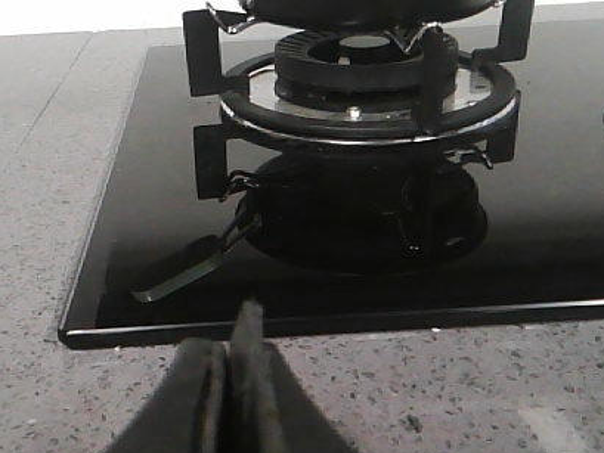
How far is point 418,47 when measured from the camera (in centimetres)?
39.6

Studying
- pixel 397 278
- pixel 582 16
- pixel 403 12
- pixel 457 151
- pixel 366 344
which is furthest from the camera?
pixel 582 16

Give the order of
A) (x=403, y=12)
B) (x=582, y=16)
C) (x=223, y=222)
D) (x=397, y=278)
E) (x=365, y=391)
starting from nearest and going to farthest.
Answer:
(x=365, y=391)
(x=397, y=278)
(x=223, y=222)
(x=403, y=12)
(x=582, y=16)

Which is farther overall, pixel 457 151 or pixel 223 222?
pixel 457 151

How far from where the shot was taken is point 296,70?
419 mm

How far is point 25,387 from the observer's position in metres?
0.220

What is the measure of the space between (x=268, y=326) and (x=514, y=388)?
79mm

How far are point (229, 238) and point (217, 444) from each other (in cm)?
20.3

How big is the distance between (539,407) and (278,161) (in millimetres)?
198

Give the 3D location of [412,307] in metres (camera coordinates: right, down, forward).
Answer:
(0.038, 0.028, 0.254)

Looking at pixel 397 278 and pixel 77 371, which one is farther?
pixel 397 278

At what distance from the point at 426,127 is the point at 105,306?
0.676 ft

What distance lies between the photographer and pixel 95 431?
203 mm

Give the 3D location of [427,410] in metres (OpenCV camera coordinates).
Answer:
(0.036, 0.053, 0.213)

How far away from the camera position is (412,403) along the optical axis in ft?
0.706

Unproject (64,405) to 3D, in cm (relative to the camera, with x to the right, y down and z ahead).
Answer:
(-7.2, 5.4, 21.3)

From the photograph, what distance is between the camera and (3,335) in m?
0.245

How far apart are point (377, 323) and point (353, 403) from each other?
0.041 m

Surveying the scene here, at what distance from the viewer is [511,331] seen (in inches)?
9.75

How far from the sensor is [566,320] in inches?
9.96

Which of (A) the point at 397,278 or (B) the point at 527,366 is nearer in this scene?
(B) the point at 527,366

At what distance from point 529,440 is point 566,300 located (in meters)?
0.071

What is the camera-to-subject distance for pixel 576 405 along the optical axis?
0.216 metres
